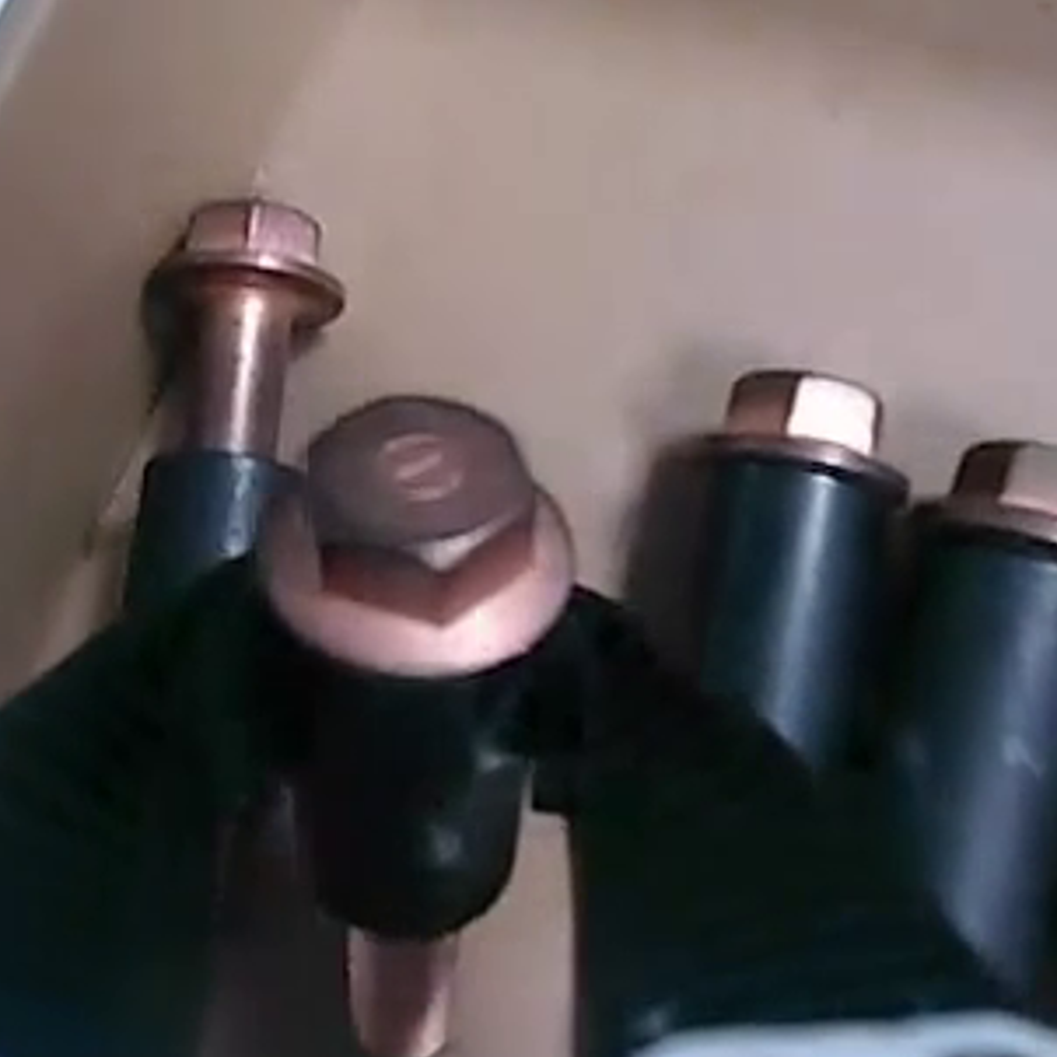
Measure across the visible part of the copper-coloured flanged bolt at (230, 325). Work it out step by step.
Physical size ~ 2.7 cm
Edges: (178, 443), (284, 207)
Apparent size = sqrt((284 - 178)**2 + (443 - 207)**2) = 259 px
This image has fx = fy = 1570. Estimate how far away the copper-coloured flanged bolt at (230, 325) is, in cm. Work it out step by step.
Depth = focal length * physical size / apparent size = 1570 * 2.7 / 259 = 16.4 cm
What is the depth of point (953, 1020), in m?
0.083
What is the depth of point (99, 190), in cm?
15.2
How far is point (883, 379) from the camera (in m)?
0.164
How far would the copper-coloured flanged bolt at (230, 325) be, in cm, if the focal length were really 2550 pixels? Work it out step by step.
Depth = focal length * physical size / apparent size = 2550 * 2.7 / 259 = 26.6 cm
